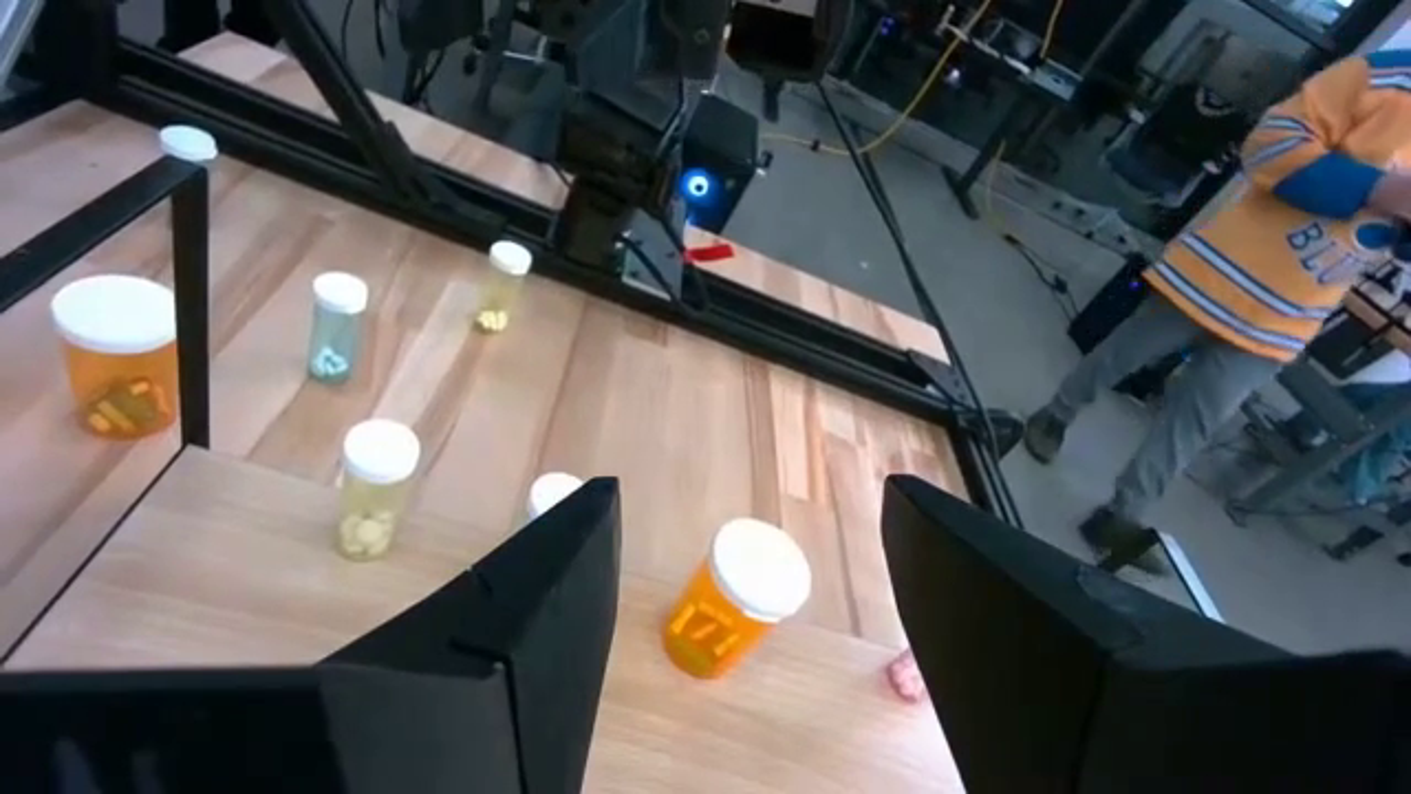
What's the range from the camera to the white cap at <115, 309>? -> about 30.8 centimeters
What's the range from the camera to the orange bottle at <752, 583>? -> about 28.5 centimeters
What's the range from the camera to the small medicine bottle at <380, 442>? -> about 26.5 centimeters
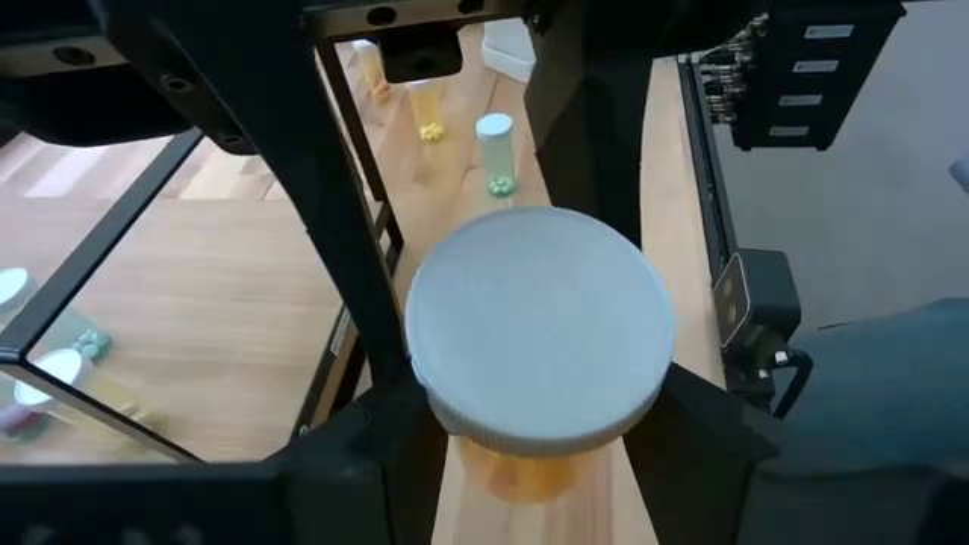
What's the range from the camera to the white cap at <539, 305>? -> about 8.4 centimeters
